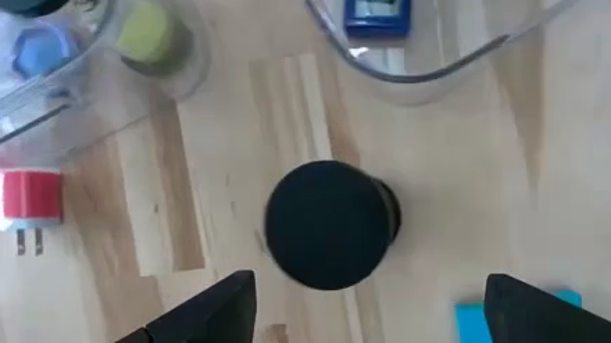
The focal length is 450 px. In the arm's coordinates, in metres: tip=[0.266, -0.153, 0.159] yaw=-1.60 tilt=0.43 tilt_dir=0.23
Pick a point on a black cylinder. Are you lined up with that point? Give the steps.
Black cylinder: pixel (327, 225)
Spot straight below the gripper: (377, 272)
Offset right in the picture ≈ -0.016 m
Offset up in the picture ≈ 0.021 m
Picture right, in the arm's axes = (cos(yaw), sin(yaw)) = (cos(-1.60), sin(-1.60)) = (-0.029, -1.000)
Picture up, in the arm's axes = (-sin(yaw), cos(yaw)) = (1.000, -0.029)
Move = offset right × picture right + offset up × picture up = -0.016 × (-0.029, -1.000) + 0.021 × (1.000, -0.029) = (0.021, 0.015) m
Goal = tip + move = (0.266, -0.153) + (0.021, 0.015) = (0.287, -0.138) m
Length of the move = √(0.021² + 0.015²) = 0.026 m
Lined up (within 0.02 m)? 0.026 ≥ 0.02, so no
